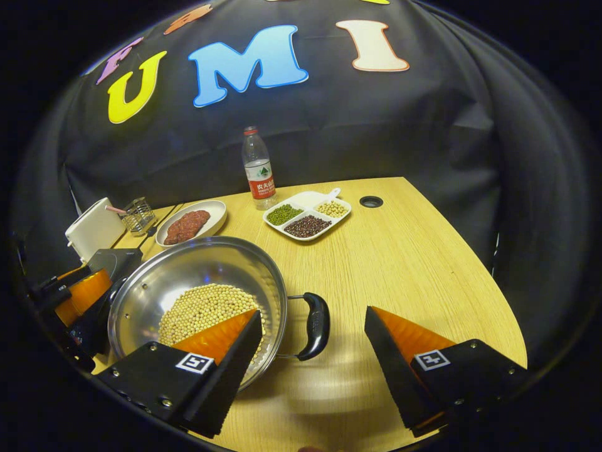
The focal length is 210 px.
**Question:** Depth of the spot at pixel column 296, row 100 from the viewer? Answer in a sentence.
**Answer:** In this image, the depth of the spot at pixel column 296, row 100 is roughly 0.441 metres.

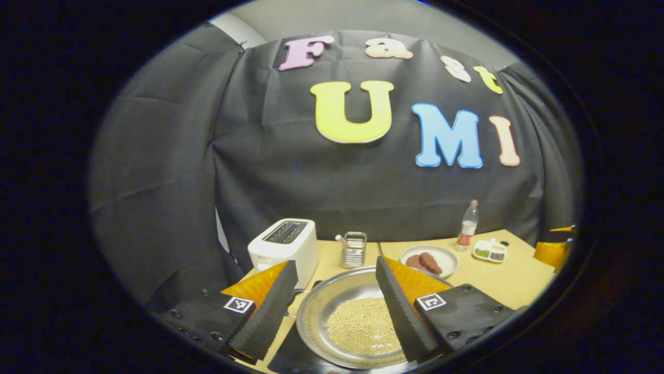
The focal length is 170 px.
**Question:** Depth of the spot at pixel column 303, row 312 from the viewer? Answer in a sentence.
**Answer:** In this image, the depth of the spot at pixel column 303, row 312 is roughly 0.227 metres.

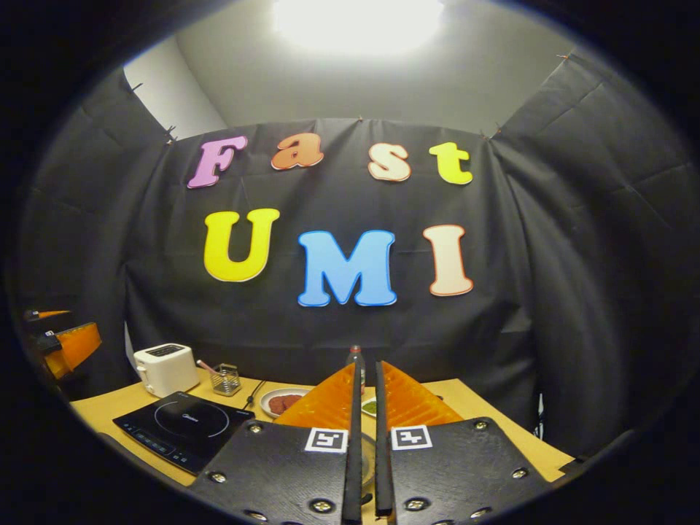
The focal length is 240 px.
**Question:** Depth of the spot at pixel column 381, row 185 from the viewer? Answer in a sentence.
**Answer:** In this image, the depth of the spot at pixel column 381, row 185 is roughly 0.906 metres.

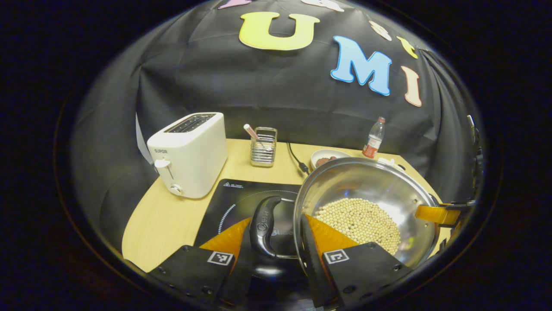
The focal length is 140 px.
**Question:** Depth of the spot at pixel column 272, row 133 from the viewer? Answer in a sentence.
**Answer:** In this image, the depth of the spot at pixel column 272, row 133 is roughly 0.474 metres.

